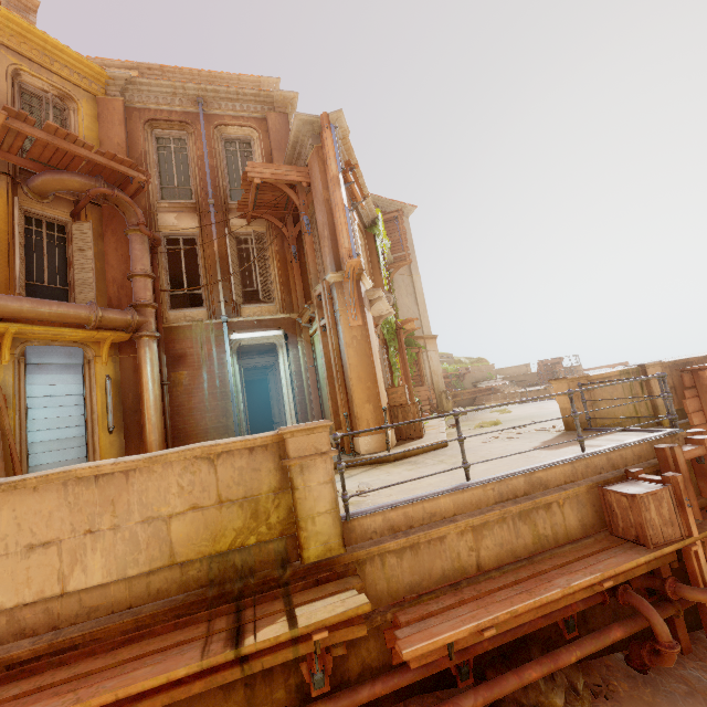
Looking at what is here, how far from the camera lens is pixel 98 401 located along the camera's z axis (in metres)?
9.67

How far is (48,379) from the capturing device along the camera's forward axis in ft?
29.7

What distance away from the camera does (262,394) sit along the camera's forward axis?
1894 centimetres

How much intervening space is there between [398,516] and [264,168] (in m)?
9.69

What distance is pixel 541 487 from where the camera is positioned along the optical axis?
497 centimetres

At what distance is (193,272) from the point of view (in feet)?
53.7

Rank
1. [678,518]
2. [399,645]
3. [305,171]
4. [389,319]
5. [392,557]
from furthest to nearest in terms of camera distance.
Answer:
[389,319]
[305,171]
[678,518]
[392,557]
[399,645]

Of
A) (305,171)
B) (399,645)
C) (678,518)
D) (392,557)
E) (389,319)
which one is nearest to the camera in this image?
(399,645)

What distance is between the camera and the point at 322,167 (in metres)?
9.76

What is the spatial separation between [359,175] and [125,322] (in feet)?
28.5

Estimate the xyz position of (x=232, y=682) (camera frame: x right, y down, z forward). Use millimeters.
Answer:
(-1196, 3248, 3494)

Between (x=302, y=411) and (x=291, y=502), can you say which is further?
(x=302, y=411)

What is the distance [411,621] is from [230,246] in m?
11.4

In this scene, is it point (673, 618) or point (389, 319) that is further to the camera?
point (389, 319)

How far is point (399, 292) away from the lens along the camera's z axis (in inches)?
815

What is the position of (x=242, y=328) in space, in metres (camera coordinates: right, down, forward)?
(-3.60, -0.81, 11.45)

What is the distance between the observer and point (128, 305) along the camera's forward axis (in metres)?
10.2

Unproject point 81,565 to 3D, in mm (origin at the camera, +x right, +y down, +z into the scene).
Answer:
(-2640, 2051, 3428)

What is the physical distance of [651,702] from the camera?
4113mm

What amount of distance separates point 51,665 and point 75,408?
7.94m

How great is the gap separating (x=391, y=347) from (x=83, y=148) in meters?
11.1

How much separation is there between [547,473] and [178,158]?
14505 millimetres
